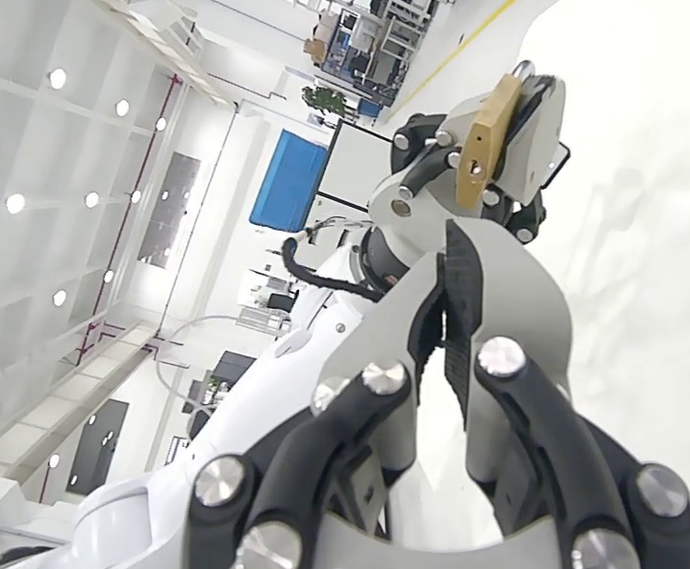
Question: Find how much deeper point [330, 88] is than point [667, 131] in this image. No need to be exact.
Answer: 5.6 m

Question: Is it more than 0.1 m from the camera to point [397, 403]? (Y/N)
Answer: N

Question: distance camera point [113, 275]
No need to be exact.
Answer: 6.7 m

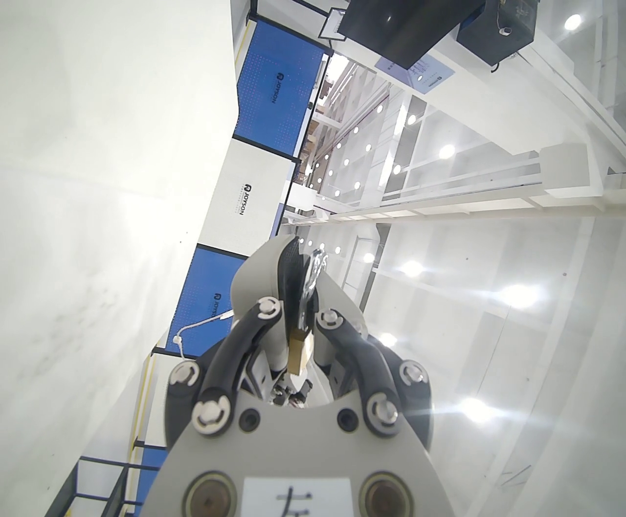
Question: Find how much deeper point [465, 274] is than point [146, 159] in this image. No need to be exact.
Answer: 4.7 m

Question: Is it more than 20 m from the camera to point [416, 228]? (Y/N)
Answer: N

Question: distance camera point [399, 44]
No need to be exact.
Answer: 2.0 m

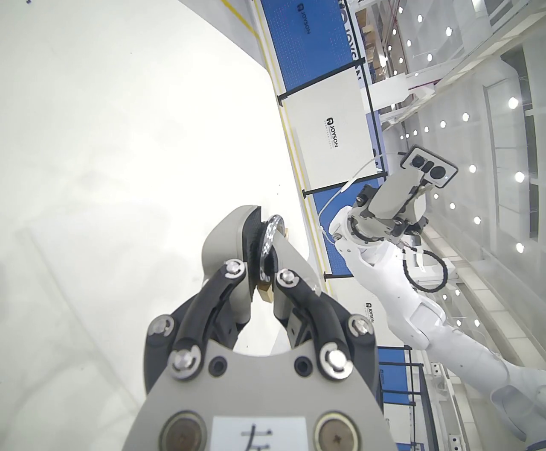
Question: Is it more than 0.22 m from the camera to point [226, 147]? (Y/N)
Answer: Y

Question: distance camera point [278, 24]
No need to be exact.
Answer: 2.6 m

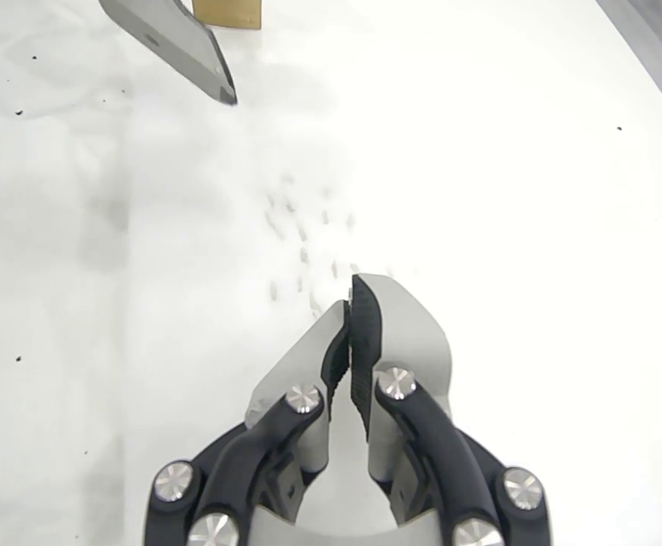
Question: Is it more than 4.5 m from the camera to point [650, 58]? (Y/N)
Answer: N

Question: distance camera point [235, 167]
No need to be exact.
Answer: 0.2 m

